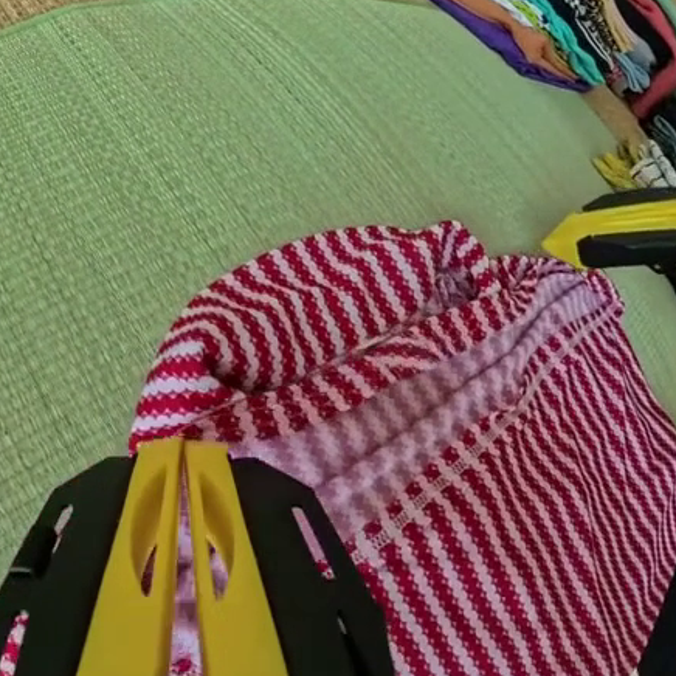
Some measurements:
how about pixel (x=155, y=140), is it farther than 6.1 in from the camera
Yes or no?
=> yes
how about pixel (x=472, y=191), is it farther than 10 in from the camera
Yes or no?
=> yes
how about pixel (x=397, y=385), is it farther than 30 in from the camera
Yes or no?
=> no
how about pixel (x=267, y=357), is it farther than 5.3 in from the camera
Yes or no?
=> yes
